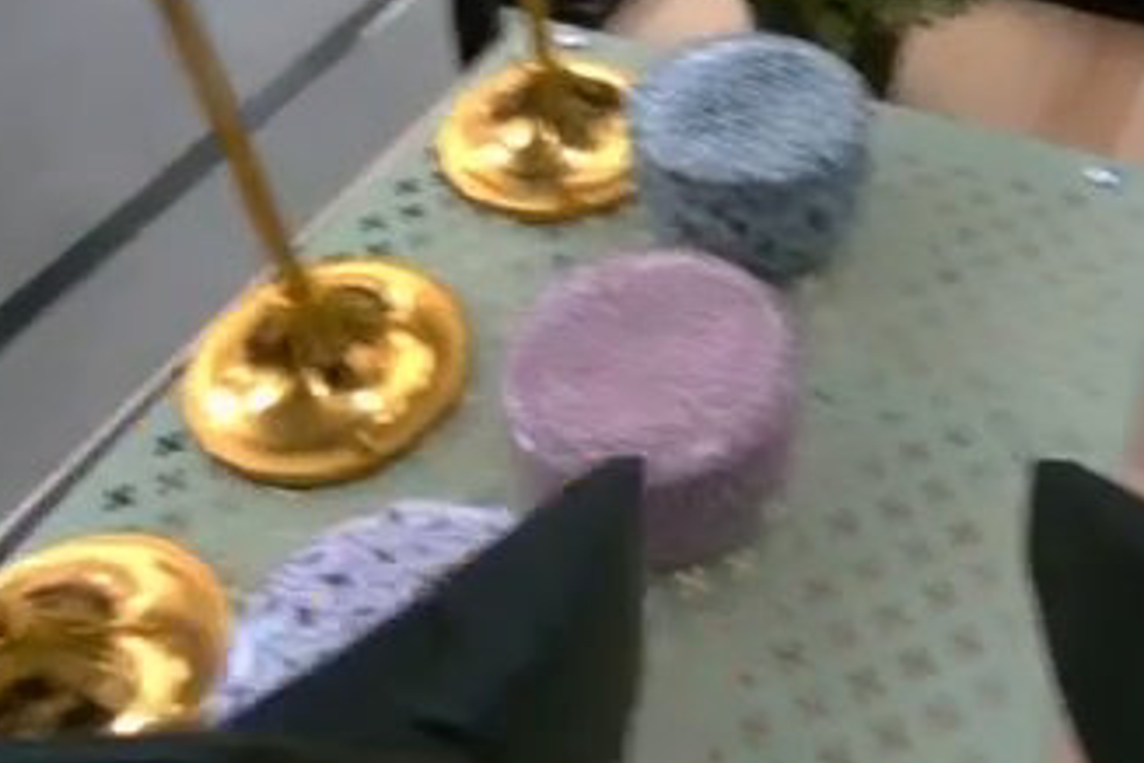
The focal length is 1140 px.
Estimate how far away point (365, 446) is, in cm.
25.9
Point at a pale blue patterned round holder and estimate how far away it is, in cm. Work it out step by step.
Pixel: (750, 106)
Edge pixels: (638, 157), (869, 157)
Apparent span = 869 - 638 = 231 px
Real span ≈ 5.5 cm
Depth = focal length * real span / apparent span = 1140 * 5.5 / 231 = 27.1 cm
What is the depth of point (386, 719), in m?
0.06
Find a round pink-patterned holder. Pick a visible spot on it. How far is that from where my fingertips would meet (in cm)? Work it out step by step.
Where the fingertips would meet: pixel (846, 505), depth ≈ 11.0 cm
Round pink-patterned holder: pixel (655, 351), depth ≈ 23.1 cm
Forward = object depth - fingertip depth = 23.1 - 11.0 = 12.1 cm
Right of the fingertips ≈ -2.7 cm
Down from the fingertips ≈ -1.0 cm
Total distance = sqrt(forward^2 + right^2 + down^2) = sqrt(12.1^2 + (-2.7)^2 + (-1.0)^2) = 12.4 cm
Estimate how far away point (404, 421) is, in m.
0.26
